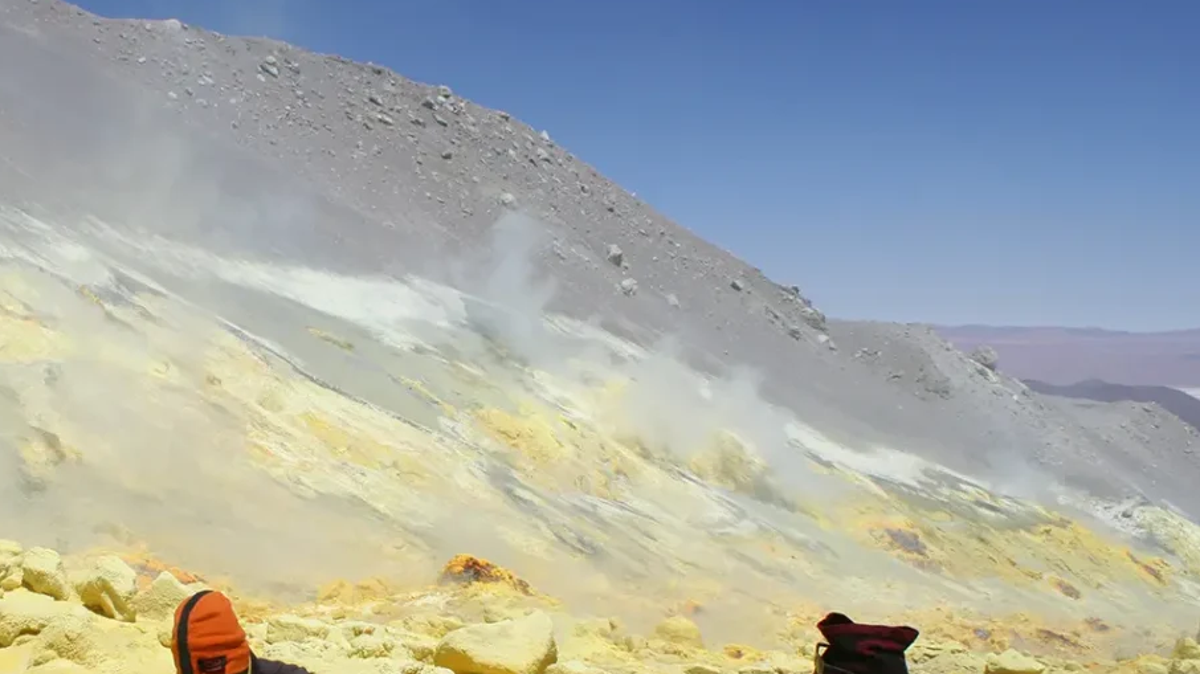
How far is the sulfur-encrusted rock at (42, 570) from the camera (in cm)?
650.0
